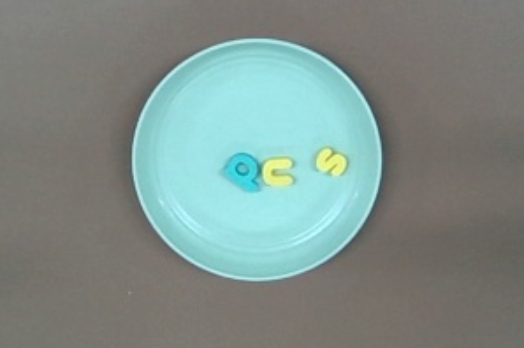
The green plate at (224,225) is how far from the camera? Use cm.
57.3
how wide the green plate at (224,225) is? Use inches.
7.8
